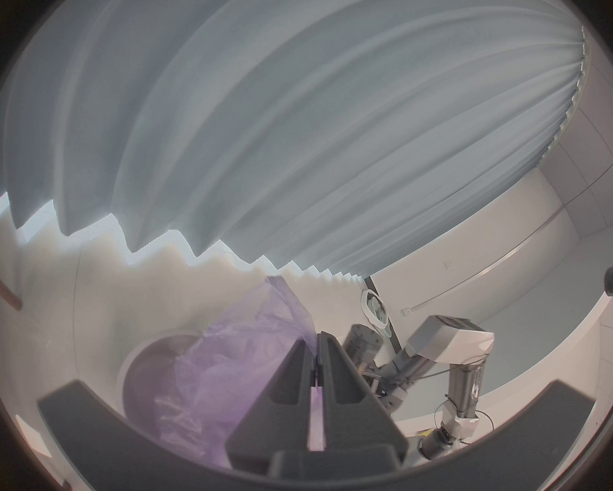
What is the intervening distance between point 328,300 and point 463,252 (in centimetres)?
145.2

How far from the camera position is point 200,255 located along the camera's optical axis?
1.939 ft

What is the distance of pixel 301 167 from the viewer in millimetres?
456

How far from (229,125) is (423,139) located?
492mm

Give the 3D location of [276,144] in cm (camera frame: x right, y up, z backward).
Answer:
(-6.3, 20.8, -32.5)

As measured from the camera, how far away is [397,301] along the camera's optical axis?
1676 millimetres

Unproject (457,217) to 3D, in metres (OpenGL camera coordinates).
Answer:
(1.283, 0.243, -1.159)

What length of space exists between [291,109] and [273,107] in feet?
0.115

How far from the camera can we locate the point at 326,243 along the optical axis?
2.834 feet

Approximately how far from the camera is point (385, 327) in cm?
153.6

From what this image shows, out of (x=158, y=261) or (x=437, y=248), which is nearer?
(x=158, y=261)

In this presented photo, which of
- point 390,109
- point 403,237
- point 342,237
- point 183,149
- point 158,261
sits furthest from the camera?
point 403,237

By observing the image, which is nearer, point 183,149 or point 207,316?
point 183,149

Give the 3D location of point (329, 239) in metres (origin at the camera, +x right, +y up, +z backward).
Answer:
(0.111, 0.030, -0.839)

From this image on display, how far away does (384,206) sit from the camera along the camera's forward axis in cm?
69.7

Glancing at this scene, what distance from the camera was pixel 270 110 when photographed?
289 millimetres

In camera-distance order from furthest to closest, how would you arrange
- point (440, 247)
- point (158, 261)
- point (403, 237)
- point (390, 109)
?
1. point (440, 247)
2. point (403, 237)
3. point (158, 261)
4. point (390, 109)

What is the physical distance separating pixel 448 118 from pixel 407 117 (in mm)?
147

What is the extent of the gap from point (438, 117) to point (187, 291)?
91.6 centimetres

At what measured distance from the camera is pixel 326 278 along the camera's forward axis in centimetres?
133.7

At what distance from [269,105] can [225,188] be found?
209 millimetres

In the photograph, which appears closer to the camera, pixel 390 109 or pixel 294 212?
pixel 390 109

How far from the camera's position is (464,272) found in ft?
4.339
